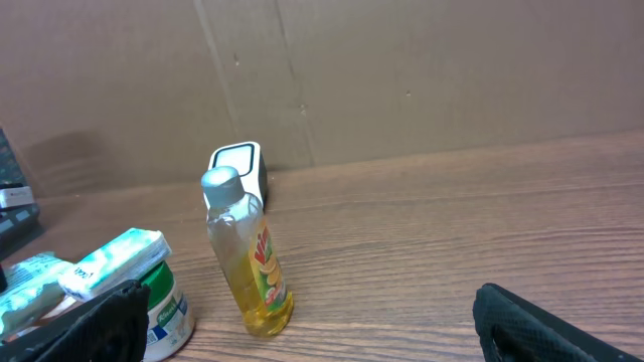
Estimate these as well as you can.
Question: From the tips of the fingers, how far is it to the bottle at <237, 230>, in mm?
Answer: 180 mm.

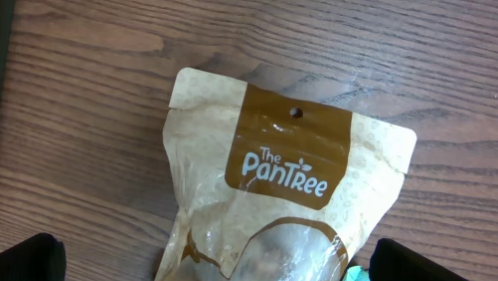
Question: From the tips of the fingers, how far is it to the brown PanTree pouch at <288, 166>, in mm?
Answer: 99 mm.

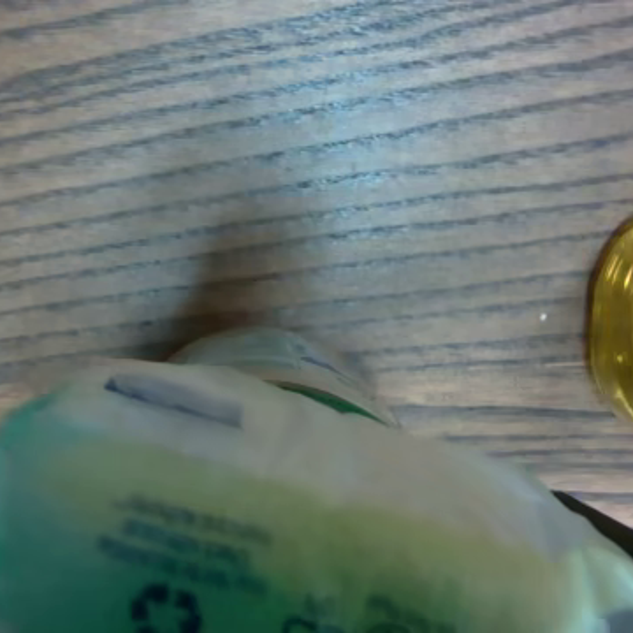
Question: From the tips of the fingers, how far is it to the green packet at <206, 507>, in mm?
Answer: 43 mm.

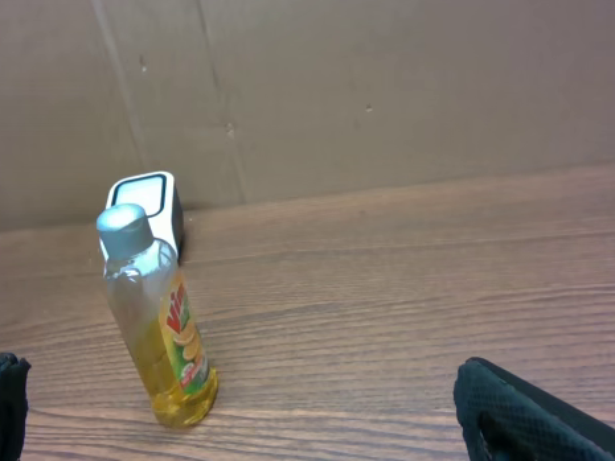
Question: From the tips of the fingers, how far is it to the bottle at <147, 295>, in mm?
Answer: 182 mm.

